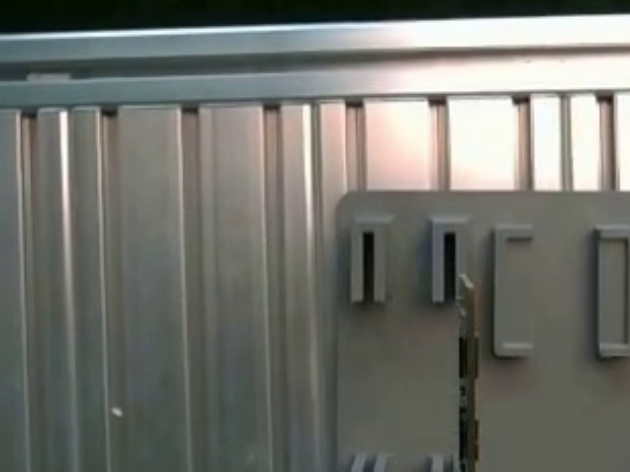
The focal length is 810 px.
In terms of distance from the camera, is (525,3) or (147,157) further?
(525,3)

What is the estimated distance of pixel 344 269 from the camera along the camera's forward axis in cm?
38.2

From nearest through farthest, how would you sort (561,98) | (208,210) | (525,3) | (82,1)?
(561,98)
(208,210)
(525,3)
(82,1)

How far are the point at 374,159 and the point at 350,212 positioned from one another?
0.091 feet

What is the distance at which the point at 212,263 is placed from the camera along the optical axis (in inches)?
15.56

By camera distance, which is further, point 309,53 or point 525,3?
point 525,3

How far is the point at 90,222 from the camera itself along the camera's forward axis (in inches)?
15.88

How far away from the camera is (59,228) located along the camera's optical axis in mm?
405

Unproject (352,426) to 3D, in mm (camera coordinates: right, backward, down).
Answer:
(18, -382, 89)

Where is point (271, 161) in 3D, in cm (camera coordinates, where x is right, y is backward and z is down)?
(-2.0, -39.3, -3.6)

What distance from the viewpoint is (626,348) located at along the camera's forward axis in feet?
1.149

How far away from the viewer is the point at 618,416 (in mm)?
363

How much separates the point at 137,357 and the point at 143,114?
0.117 m

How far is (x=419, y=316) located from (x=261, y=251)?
0.082m

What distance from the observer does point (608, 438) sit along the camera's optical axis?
0.364 m

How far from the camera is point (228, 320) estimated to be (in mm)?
395

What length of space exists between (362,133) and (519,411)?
0.495 feet

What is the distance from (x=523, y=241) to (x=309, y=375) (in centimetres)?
12.0

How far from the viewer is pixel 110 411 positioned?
0.405 m

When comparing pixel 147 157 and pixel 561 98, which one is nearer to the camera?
pixel 561 98

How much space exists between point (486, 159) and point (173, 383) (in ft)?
0.605

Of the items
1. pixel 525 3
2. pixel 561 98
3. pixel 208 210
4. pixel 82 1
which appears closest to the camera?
pixel 561 98

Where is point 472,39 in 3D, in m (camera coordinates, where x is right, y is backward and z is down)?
(0.074, -0.374, -0.093)
